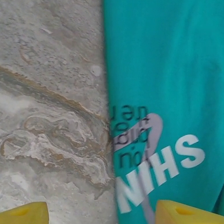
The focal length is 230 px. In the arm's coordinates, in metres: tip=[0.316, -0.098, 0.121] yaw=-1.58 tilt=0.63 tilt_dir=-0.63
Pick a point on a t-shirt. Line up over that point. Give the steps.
T-shirt: pixel (199, 76)
Going straight down, the gripper lands at: (52, 176)
Offset right in the picture ≈ 0.156 m
Offset up in the picture ≈ 0.099 m
Picture right, in the arm's axes = (cos(yaw), sin(yaw)) = (cos(-1.58), sin(-1.58)) = (-0.009, -1.000)
Picture up, in the arm's axes = (-sin(yaw), cos(yaw)) = (1.000, -0.009)
Move = offset right × picture right + offset up × picture up = 0.156 × (-0.009, -1.000) + 0.099 × (1.000, -0.009) = (0.098, -0.157) m
New position = tip + move = (0.316, -0.098) + (0.098, -0.157) = (0.414, -0.255) m
Distance to move = √(0.098² + (-0.157)²) = 0.185 m
Lined up before moving (within 0.02 m)? 0.185 ≥ 0.02, so no
